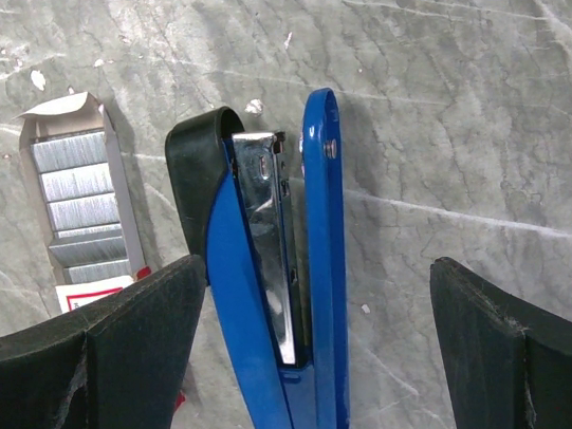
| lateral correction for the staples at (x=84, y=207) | 10 cm left |
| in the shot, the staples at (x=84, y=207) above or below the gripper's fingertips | above |
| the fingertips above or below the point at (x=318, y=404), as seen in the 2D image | above |
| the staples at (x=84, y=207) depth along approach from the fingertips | 4 cm |
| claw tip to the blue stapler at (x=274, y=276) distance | 3 cm |
